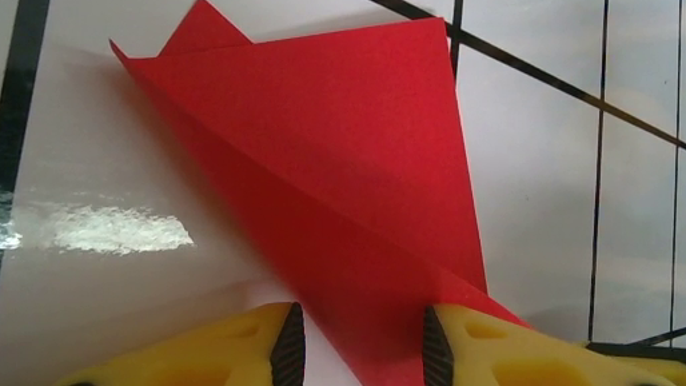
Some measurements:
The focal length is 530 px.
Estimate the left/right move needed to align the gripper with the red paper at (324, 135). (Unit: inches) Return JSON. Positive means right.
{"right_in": -0.3}
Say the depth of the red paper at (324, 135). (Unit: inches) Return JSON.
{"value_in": 4.2}
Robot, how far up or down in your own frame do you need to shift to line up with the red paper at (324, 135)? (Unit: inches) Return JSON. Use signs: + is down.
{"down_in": -1.0}
